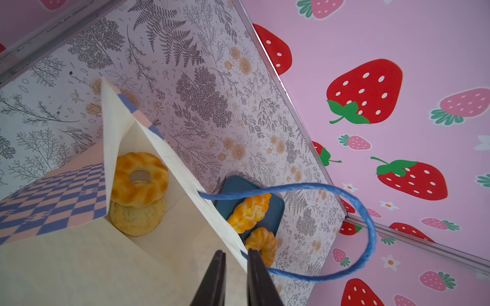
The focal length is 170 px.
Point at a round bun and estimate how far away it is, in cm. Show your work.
Location: (128, 194)
Edges: (136, 207), (145, 152)
Size in pixels = √((145 − 136)² + (207 − 152)²) = 56 px
Actual size ≈ 9.5 cm
Distance = focal length × actual size / size in pixels = 170 × 9.5 / 56 = 28.8 cm
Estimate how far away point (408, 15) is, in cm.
29.2
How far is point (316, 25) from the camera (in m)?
0.39
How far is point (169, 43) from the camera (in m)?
0.36
